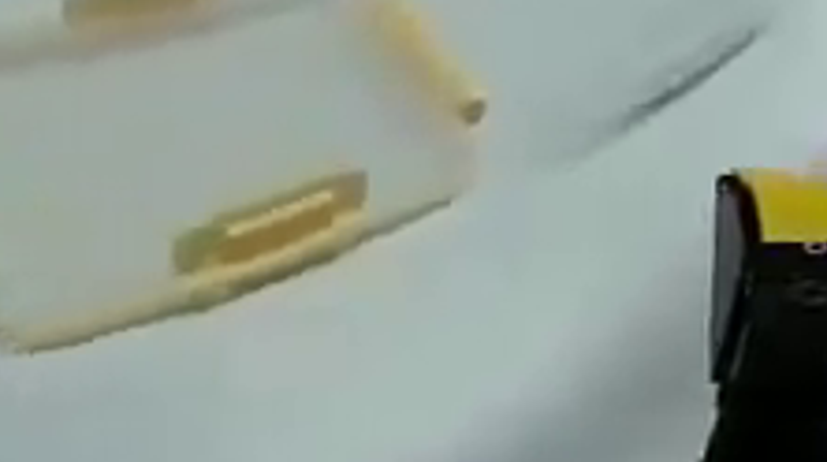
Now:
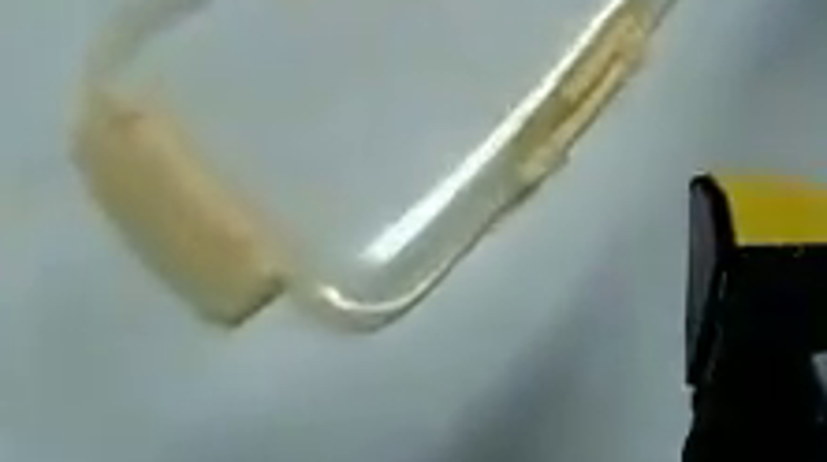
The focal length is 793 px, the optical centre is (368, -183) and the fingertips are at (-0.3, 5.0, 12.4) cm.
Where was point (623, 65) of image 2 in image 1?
[330, 238]
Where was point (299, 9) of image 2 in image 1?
[81, 100]
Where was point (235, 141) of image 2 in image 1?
out of view
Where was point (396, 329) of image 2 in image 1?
[29, 356]
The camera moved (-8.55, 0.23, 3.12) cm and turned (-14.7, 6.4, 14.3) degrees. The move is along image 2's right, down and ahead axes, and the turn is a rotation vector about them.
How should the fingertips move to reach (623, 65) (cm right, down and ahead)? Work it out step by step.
In image 1: (330, 238)
Lens distortion: significant, but it mostly cancels in the depth
Corrected for the turn = (330, 238) rotated by (14.7, -6.4, -14.3) degrees = (321, 14)
Disparity in x = 321 − 623 = -302 px
Pixels from centre = 321 − 368 = -47 px
Depth = (focal length × move right − pixels from centre × move ahead) / disparity = (793 × (-8.55) − (-47) × 3.12) / (-302) = (-6780.15 − (-146.64)) / (-302) = -6633.51 / (-302) = 22.0 cm
Right of the camera ≈ 7.6 cm
Down from the camera ≈ 7.4 cm
From the fingertips = (right, down, depth) − fingertips = (7.6, 7.4, 22.0) − (-0.3, 5.0, 12.4) = (7.9, 2.4, 9.6) cm
If I closed now, would that point be between the fingertips? no
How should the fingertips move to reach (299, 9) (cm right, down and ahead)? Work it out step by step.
In image 1: (81, 100)
Lens distortion: too large to triangulate
Depth ≈ 21.8 cm
Right of the camera = (x − centre x) × depth / focal length = (299 − 368) × 21.8 / 793 = -1.9 cm
Down from the camera = (y − centre y) × depth / focal length = (9 − (-183)) × 21.8 / 793 = 5.3 cm
From the fingertips = (right, down, depth) − fingertips = (-1.9, 5.3, 21.8) − (-0.3, 5.0, 12.4) = (-1.6, 0.3, 9.4) cm
If I closed now, would that point be between the fingertips? no
